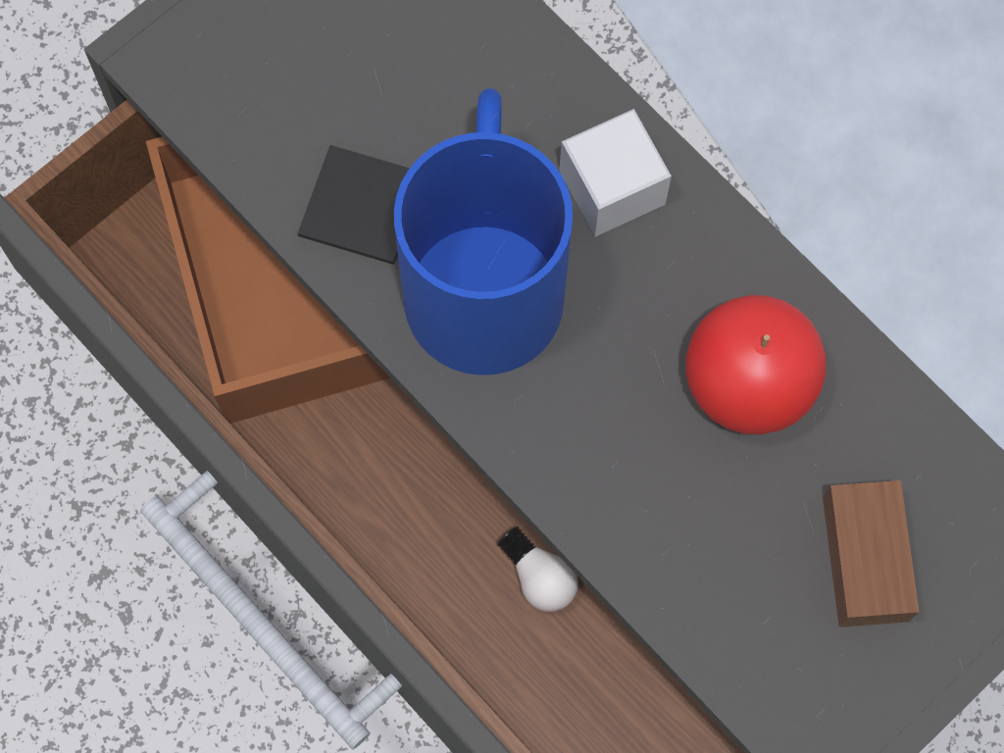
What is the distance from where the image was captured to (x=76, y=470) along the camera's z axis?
113.9 centimetres

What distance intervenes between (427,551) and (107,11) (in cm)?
42.4

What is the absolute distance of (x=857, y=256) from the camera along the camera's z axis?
6.482ft

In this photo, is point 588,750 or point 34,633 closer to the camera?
point 588,750

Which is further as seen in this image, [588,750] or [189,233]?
[189,233]

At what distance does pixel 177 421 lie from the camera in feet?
3.024

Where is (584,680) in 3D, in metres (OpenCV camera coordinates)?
(0.040, 0.145, 0.982)

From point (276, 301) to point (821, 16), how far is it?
1150 mm

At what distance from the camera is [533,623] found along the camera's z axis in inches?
38.98

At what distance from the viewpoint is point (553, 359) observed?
91.8 centimetres

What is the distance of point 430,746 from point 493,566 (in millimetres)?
147

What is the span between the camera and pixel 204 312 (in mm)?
1011

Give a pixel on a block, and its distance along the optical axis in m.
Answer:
(870, 554), 0.869 m

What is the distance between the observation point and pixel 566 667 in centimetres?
98.4

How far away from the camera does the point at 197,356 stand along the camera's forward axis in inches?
40.52

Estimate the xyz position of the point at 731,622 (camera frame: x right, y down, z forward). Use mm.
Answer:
(99, 105, 883)

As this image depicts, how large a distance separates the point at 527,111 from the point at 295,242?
0.124 meters

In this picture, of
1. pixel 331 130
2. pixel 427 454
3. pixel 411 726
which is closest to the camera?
pixel 331 130

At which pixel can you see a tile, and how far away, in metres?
[355, 205], 0.935 metres
